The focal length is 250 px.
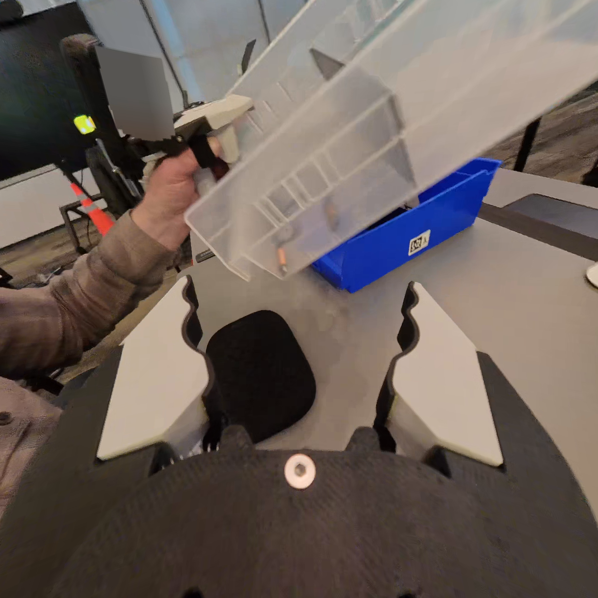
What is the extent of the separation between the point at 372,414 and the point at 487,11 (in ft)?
0.97

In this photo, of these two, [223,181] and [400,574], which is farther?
[223,181]

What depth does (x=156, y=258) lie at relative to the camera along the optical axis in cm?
35.9

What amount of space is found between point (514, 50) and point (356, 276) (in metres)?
0.26

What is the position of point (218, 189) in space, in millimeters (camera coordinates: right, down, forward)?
(-49, -66, 152)

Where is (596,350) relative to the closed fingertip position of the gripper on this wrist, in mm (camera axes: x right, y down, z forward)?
(301, 67, 102)

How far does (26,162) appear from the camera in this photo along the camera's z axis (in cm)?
255.7

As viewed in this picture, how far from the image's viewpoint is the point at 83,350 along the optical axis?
411 mm

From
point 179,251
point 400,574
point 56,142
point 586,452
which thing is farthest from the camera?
point 56,142

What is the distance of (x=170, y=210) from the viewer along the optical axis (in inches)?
12.98

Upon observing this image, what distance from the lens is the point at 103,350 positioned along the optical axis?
162.7 cm

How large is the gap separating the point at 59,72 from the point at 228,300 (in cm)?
351.3

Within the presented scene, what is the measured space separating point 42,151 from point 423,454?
3950 millimetres

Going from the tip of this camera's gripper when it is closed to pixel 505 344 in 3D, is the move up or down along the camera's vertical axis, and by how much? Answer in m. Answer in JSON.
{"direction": "down", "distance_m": 0.066}

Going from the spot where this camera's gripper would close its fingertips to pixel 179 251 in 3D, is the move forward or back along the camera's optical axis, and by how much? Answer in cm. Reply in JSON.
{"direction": "forward", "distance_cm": 152.3}

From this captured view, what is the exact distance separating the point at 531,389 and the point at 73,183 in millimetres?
3947

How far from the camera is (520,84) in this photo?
0.473 feet

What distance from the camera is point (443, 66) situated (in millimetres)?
129

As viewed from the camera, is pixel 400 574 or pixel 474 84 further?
pixel 474 84

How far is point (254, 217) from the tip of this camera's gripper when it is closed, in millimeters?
56

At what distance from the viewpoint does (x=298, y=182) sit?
16.1 cm

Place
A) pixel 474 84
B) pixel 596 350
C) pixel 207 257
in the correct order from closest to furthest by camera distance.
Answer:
pixel 474 84
pixel 596 350
pixel 207 257

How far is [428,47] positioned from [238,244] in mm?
150

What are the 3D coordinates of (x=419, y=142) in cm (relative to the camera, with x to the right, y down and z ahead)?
(7.6, -9.9, 15.8)

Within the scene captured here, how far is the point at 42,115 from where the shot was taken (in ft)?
7.95

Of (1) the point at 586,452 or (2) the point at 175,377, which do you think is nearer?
(2) the point at 175,377

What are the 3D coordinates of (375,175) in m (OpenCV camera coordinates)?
(0.051, -0.083, 0.169)
